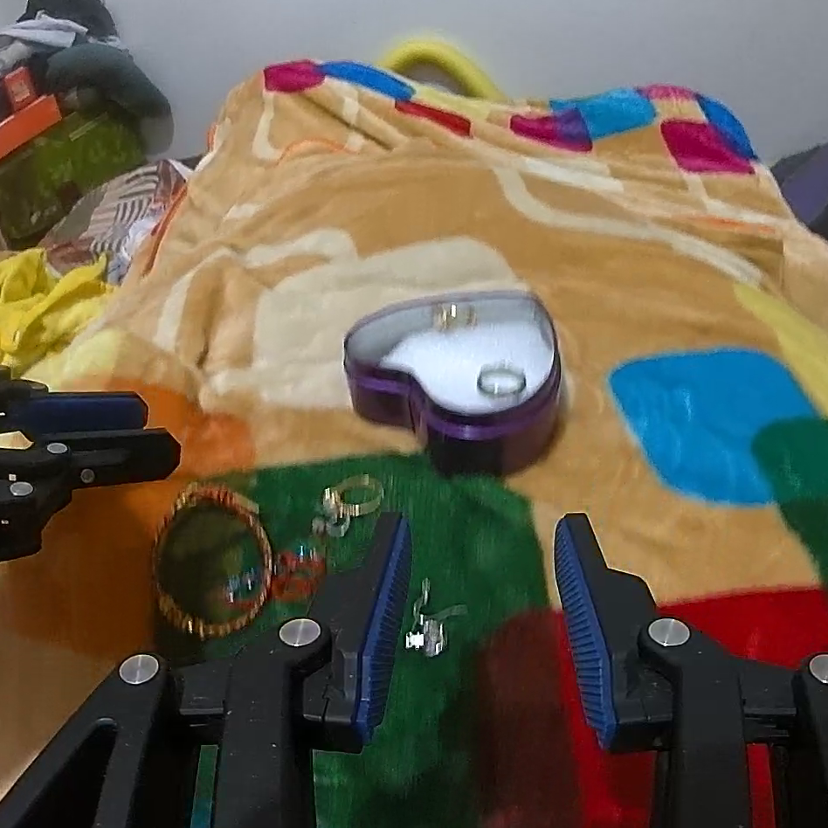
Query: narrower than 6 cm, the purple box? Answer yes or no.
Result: no
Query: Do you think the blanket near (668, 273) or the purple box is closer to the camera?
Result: purple box
